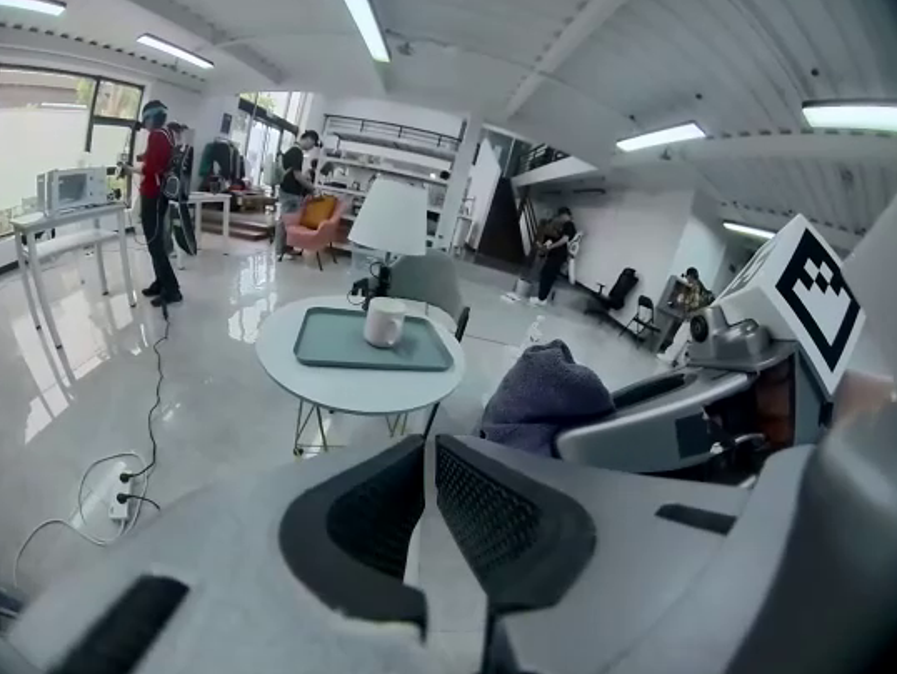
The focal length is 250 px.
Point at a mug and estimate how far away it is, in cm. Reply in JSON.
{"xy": [384, 321], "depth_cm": 51.7}
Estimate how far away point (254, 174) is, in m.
4.331
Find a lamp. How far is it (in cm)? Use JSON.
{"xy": [387, 217], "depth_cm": 57.2}
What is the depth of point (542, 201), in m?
5.708
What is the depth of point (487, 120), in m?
3.215
